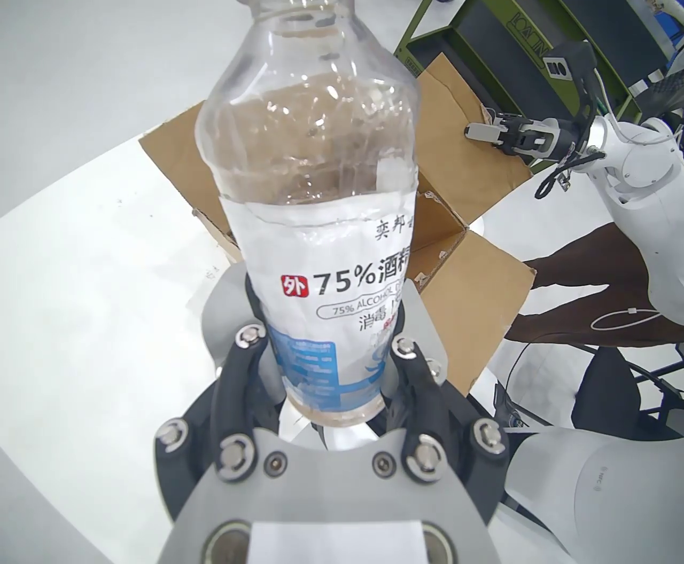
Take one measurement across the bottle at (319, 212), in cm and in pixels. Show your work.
Actual size ≈ 5.4 cm
Edge pixels: (225, 211), (413, 214)
Size in the image = √((413 - 225)² + (214 - 211)²) = 188 px
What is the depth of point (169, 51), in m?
1.108
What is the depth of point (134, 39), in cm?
106.7
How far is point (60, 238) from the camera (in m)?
0.385
